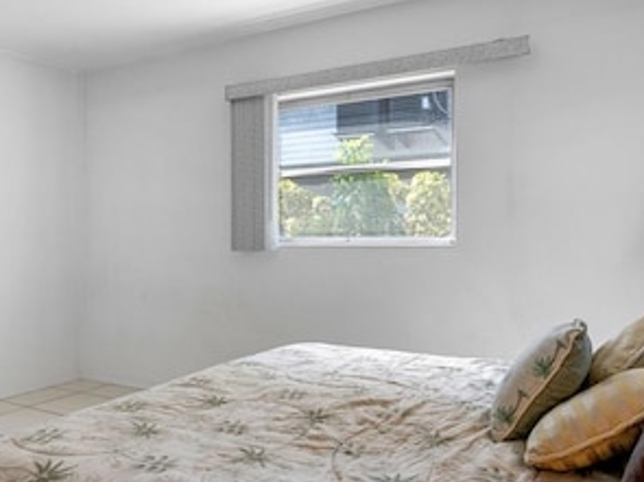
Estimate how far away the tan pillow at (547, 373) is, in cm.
163.8
